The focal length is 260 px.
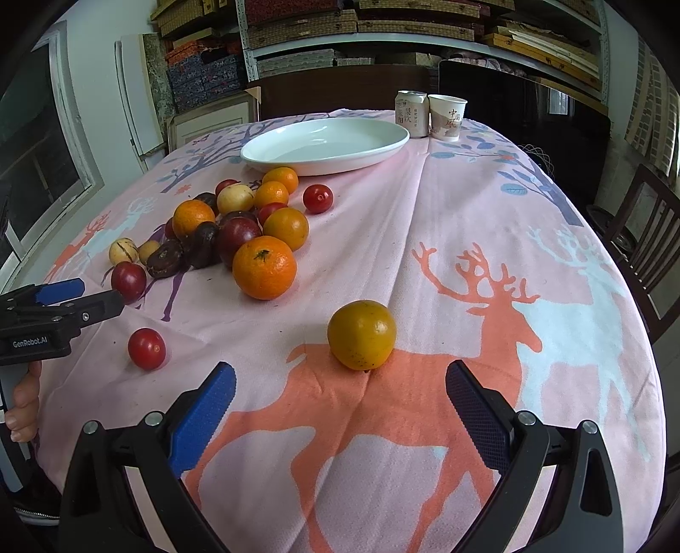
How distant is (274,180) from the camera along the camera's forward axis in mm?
261

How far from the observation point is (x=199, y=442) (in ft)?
0.227

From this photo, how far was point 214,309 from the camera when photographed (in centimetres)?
18.1

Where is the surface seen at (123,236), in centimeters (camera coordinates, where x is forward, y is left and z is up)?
(28.5, 32.9, 8.0)

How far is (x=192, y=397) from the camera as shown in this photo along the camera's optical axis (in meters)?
0.076

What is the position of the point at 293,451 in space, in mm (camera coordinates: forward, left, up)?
(111, 24, -80)

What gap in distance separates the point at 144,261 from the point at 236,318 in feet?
0.478

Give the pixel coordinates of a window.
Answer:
(38, 141)

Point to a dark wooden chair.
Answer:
(646, 238)

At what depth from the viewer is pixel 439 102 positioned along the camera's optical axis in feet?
1.119

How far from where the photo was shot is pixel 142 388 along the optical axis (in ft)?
0.431

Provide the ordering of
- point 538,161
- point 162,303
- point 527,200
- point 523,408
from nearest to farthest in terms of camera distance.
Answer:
point 523,408 → point 162,303 → point 527,200 → point 538,161

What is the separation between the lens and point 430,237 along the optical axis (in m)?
0.210

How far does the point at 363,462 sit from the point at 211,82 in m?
1.728

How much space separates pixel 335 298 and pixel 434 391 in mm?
87

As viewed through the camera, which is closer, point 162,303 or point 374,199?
point 162,303

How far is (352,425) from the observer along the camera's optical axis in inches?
4.71

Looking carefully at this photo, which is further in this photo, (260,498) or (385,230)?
(385,230)

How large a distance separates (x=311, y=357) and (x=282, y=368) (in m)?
0.018
